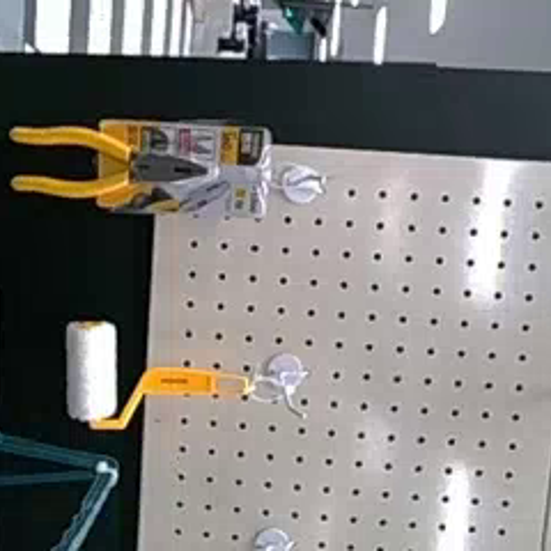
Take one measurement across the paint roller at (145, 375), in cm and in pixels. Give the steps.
Physical span: about 14.7 cm
Endpoints: (67, 375), (239, 375)
Apparent span = 239 - 67 = 172 px
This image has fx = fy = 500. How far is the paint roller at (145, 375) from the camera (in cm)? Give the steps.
Depth = focal length * physical span / apparent span = 500 * 14.7 / 172 = 42.7 cm
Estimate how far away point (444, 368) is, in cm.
47.2
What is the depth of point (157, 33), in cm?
215.2
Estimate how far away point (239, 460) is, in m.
0.489
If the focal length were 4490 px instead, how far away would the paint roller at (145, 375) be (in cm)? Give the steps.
Depth = focal length * physical span / apparent span = 4490 * 14.7 / 172 = 383.7 cm
